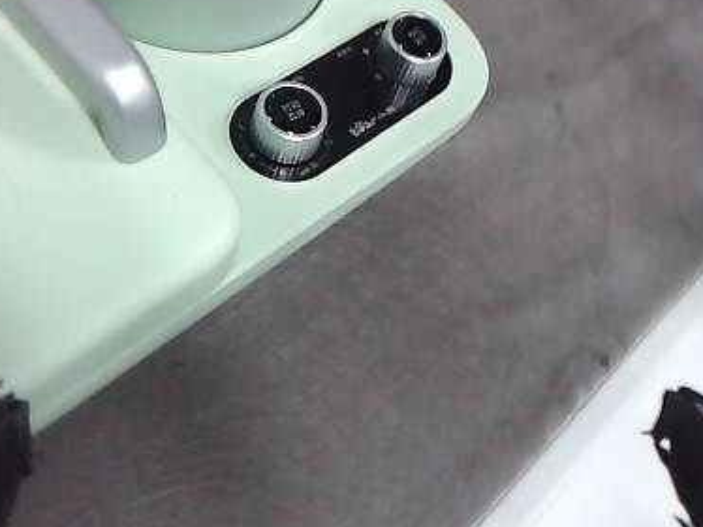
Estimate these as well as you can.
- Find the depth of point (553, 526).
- 0.409 m.
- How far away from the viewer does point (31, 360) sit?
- 0.293 m.
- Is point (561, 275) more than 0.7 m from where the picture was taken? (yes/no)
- No.
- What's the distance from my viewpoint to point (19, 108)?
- 0.327 m.
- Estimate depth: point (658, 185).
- 0.521 m.
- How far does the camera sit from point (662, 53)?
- 0.574 m.
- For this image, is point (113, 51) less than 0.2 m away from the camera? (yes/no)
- No.
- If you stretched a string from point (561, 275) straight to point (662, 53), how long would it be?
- 0.204 m.
